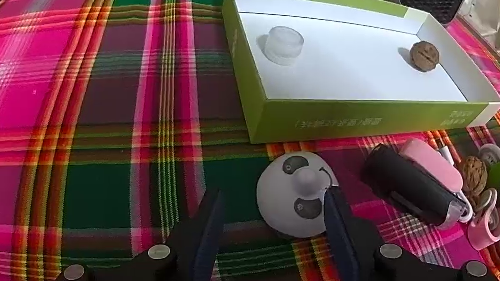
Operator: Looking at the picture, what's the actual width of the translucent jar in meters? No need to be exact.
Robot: 0.03 metres.
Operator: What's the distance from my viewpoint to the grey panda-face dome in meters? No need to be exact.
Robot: 0.13 metres.
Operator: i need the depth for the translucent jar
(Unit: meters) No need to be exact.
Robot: 0.21 metres.
